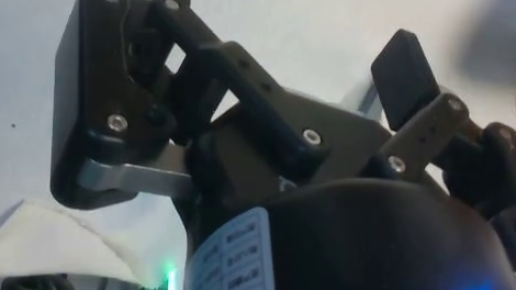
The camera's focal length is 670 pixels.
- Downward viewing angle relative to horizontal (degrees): 47
